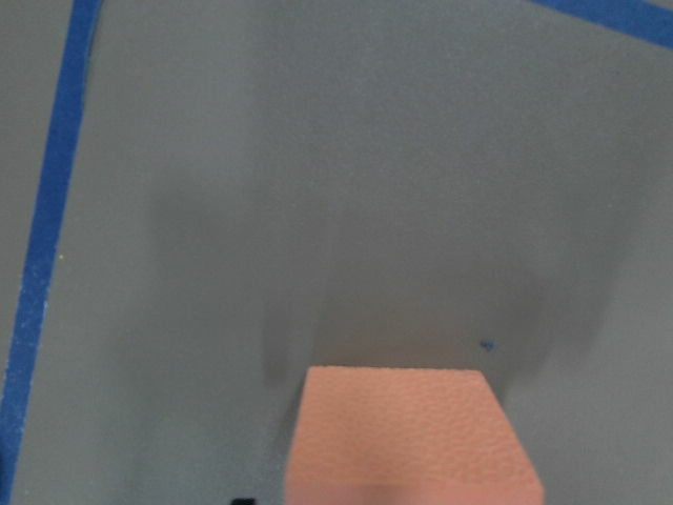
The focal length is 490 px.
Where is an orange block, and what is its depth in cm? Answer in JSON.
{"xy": [386, 436], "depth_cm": 12.8}
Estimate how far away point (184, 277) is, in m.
0.17
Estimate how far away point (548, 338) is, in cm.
17.0
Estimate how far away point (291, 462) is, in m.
0.12
